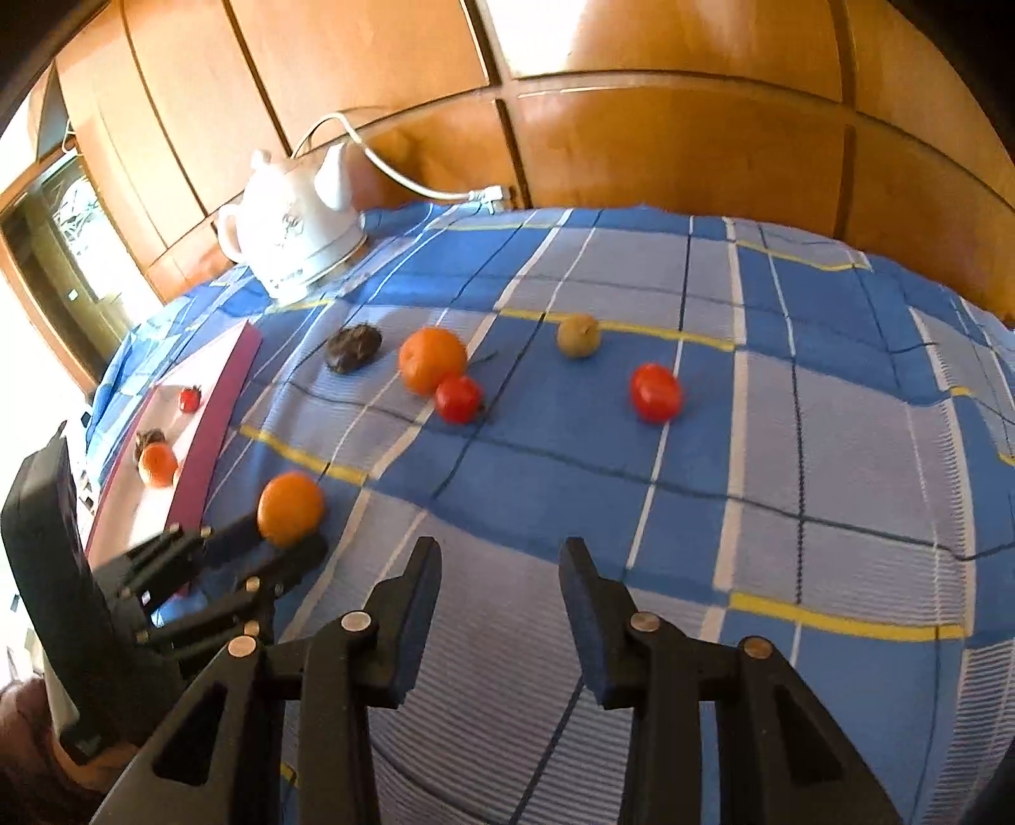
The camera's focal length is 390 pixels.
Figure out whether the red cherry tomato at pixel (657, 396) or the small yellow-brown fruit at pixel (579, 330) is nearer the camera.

red cherry tomato

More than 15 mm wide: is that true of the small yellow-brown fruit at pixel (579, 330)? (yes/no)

yes

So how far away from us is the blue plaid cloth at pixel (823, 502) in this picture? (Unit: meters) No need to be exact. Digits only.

0.14

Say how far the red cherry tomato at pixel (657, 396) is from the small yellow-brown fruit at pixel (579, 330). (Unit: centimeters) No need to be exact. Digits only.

6

